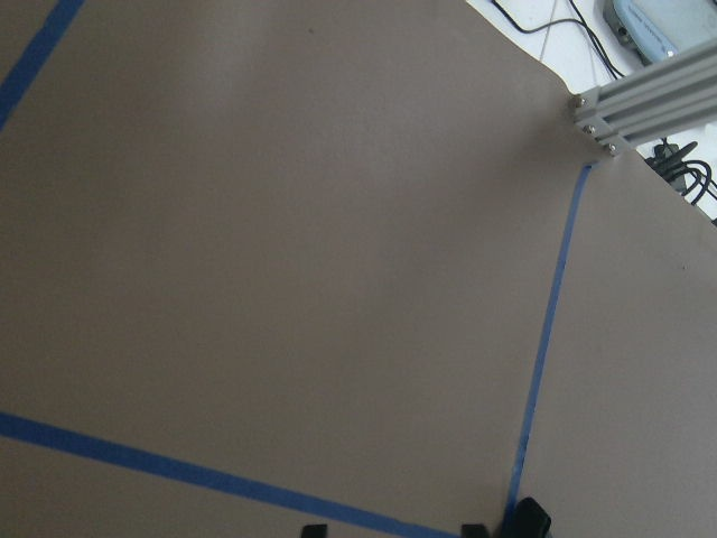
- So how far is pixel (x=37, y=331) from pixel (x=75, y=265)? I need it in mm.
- 36 millimeters
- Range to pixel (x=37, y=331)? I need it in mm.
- 248 millimeters
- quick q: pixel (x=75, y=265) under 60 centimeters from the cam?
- yes
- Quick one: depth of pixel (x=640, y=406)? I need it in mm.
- 486 millimeters
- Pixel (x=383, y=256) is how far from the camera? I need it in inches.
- 14.0 inches
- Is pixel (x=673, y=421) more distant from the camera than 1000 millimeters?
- no
